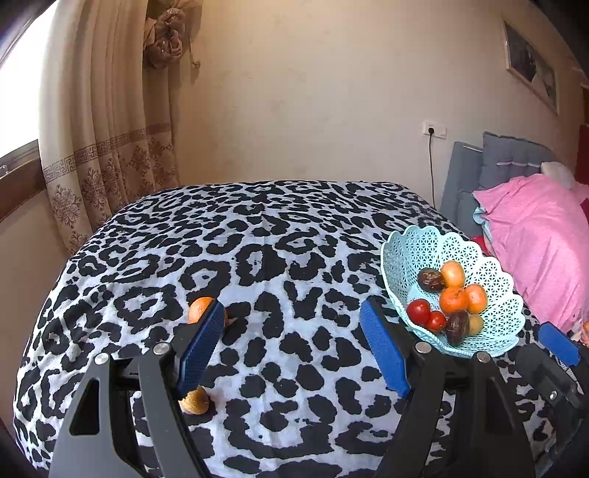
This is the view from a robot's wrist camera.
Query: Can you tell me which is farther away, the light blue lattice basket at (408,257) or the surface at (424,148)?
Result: The surface at (424,148).
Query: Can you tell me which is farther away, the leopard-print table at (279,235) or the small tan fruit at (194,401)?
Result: The leopard-print table.
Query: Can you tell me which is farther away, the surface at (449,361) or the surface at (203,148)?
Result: The surface at (203,148).
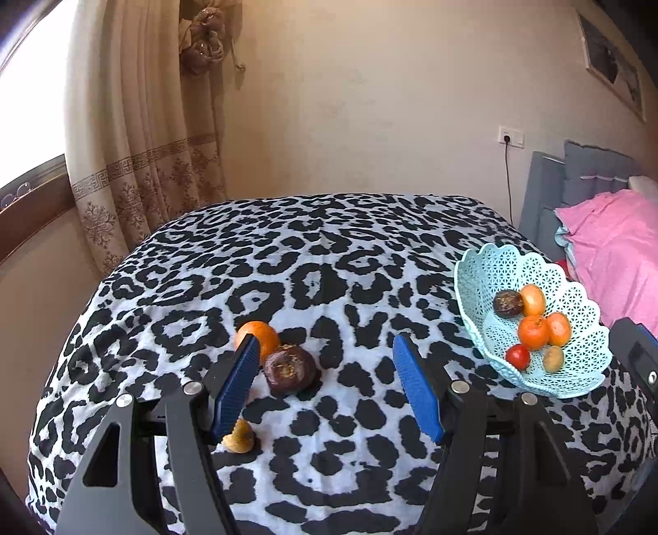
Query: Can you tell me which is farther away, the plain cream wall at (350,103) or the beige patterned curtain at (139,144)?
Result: The plain cream wall.
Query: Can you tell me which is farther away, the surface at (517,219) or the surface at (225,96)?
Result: The surface at (517,219).
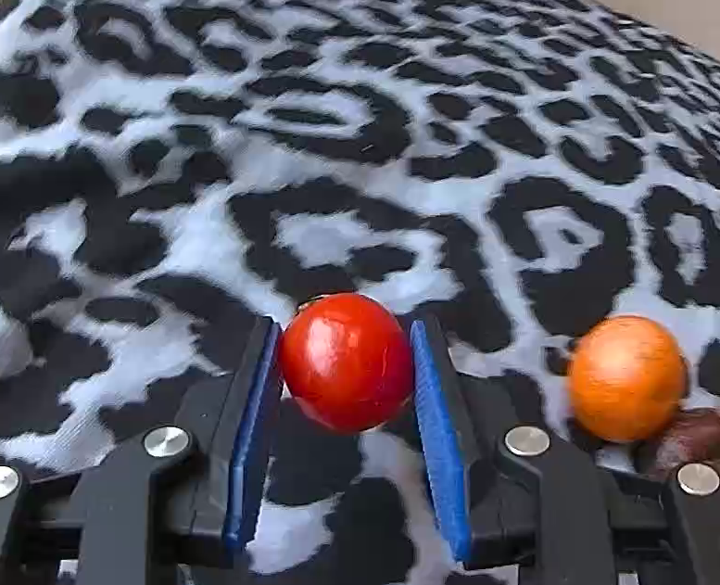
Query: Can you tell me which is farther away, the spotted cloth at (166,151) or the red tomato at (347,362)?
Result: The spotted cloth.
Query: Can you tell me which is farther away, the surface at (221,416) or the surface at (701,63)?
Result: The surface at (701,63).
